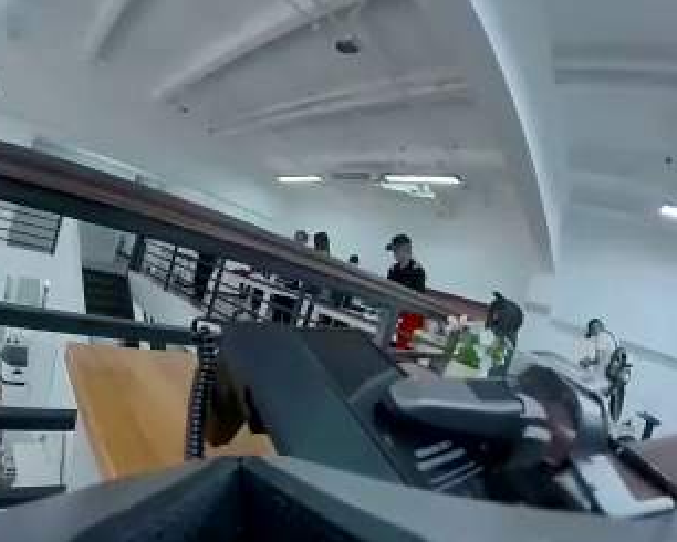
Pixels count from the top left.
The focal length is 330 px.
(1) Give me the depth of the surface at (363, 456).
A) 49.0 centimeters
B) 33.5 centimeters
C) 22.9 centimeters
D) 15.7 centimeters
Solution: D)
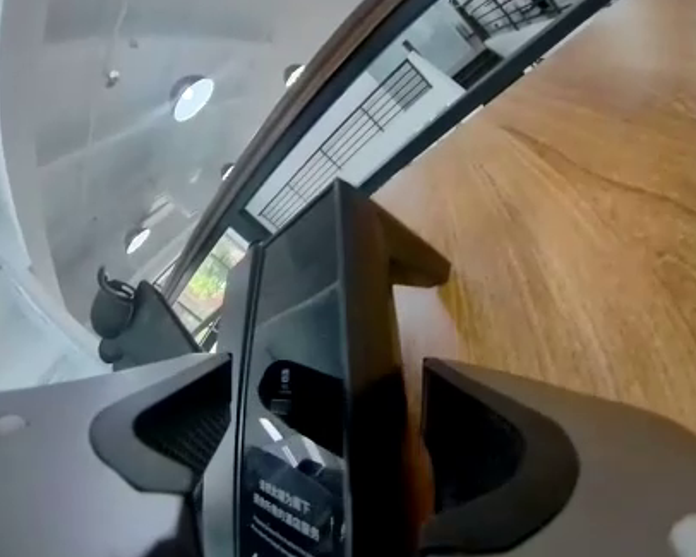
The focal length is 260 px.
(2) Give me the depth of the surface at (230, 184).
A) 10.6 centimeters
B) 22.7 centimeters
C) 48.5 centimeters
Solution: C)
